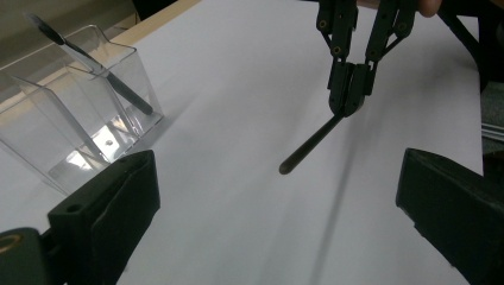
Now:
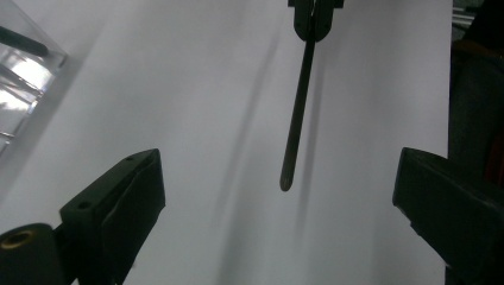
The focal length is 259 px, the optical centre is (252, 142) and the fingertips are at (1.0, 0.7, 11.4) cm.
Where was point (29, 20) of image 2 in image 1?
[150, 88]
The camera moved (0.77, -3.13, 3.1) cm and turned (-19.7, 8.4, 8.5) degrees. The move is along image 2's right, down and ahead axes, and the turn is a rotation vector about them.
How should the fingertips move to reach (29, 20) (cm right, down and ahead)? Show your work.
In image 1: (150, 88)
Lens distortion: small
Without the rotation = (150, 88) rotated by (19.7, -8.4, -8.5) degrees = (68, -2)
Parallax in x = 68 − 29 = 39 px
Pixels from centre = 68 − 252 = -184 px
Depth = (focal length × move right − pixels from centre × move ahead) / parallax = (259 × 0.77 − (-184) × 3.1) / 39 = (199.43 − (-570.4)) / 39 = 769.83 / 39 = 19.7 cm
Right of the camera ≈ -17.2 cm
Down from the camera ≈ -9.4 cm
Offset = (right, down, depth) − fingertips = (-17.2, -9.4, 19.7) − (1.0, 0.7, 11.4) = (-18.2, -10.1, 8.3) cm
If I closed now, would that point be between the fingertips? no
